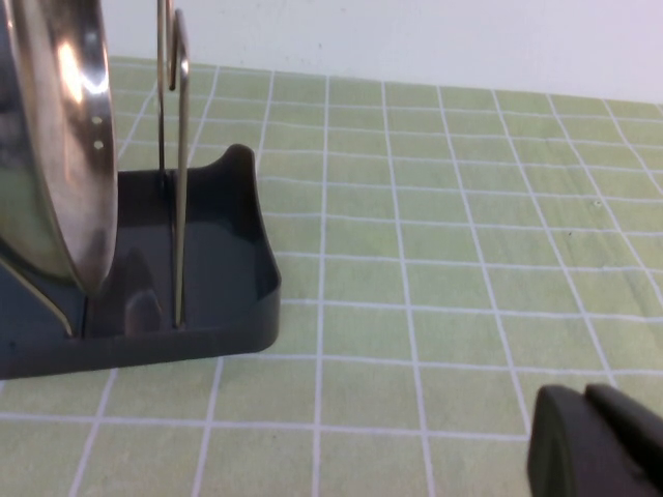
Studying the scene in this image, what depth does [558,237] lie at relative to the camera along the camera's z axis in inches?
17.74

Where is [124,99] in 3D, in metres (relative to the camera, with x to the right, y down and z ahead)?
(-0.174, -0.138, 0.539)

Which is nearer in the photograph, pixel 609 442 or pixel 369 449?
pixel 609 442

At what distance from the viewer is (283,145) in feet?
1.668

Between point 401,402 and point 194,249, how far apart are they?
0.168m

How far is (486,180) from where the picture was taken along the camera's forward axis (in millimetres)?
499

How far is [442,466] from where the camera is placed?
12.07 inches

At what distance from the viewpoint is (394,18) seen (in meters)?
0.582

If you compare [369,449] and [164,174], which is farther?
[164,174]

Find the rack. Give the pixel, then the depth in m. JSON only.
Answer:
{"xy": [208, 300], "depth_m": 0.366}

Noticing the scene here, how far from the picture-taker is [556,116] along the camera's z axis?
586 mm

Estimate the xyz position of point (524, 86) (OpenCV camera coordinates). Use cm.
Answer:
(19.3, -17.4, 62.5)

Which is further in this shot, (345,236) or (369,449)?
(345,236)

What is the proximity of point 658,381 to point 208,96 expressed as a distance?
0.410 metres

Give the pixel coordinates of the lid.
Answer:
(57, 136)

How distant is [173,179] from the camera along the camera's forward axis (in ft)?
1.438

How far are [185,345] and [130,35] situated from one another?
378 mm

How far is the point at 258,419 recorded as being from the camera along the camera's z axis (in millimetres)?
315

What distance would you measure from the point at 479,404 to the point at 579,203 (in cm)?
22.2
